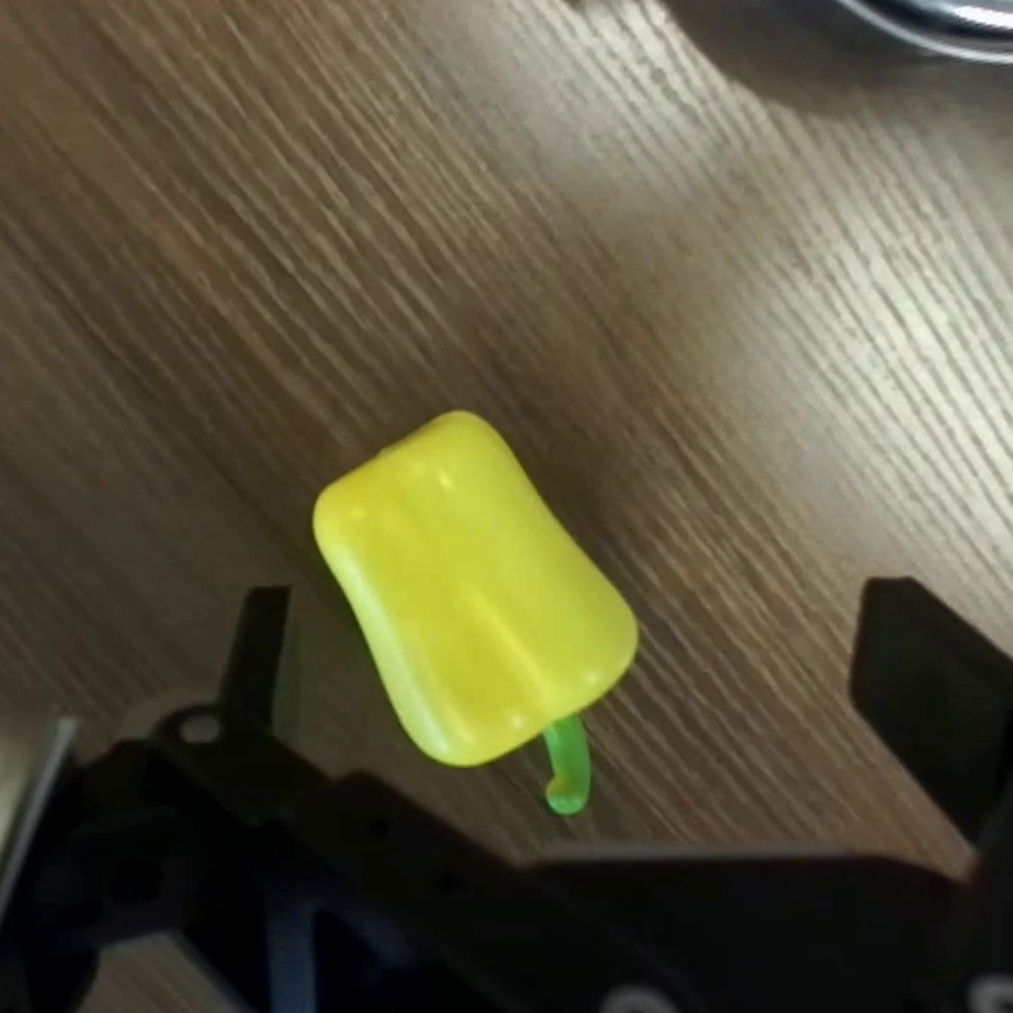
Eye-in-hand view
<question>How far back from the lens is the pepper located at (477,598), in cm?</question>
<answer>17.5</answer>
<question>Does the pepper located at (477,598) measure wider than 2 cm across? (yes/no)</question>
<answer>Yes</answer>
